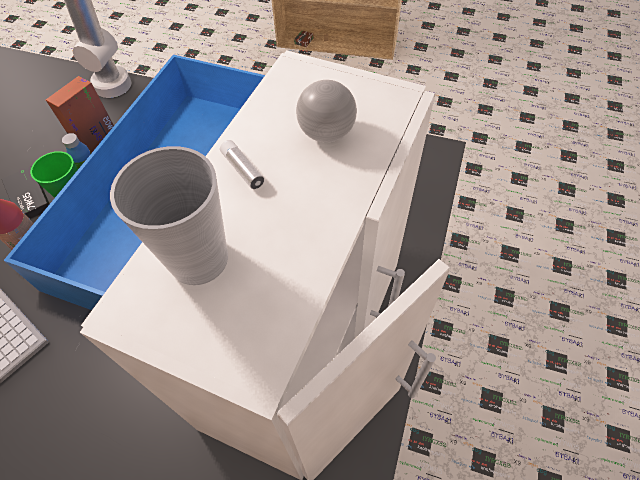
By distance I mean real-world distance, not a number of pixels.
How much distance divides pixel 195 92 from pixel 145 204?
0.882 meters

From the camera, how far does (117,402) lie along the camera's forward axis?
32.25 inches

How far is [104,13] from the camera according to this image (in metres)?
2.887

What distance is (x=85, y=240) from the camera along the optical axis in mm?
997

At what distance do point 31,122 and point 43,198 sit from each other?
0.940 feet

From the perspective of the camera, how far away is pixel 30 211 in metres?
1.021

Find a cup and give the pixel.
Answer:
[170, 199]

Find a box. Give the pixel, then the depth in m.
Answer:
[26,193], 1.045 m

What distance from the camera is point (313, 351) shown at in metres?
0.630

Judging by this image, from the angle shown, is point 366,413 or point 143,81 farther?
point 143,81

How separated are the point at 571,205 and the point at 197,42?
6.987 feet

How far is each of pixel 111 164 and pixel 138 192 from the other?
0.704m

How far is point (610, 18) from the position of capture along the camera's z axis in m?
2.736

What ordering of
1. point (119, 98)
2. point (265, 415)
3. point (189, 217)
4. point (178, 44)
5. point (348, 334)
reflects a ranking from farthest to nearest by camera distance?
point (178, 44) > point (119, 98) > point (348, 334) > point (265, 415) > point (189, 217)

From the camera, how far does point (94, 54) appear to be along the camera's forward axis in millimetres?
1124

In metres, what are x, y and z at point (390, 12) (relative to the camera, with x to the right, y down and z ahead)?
(0.379, -1.224, 2.568)

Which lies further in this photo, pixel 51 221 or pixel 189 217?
pixel 51 221

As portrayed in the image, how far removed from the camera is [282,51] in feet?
8.688

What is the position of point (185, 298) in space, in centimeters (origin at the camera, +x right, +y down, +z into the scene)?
(-12.5, 5.4, 44.3)
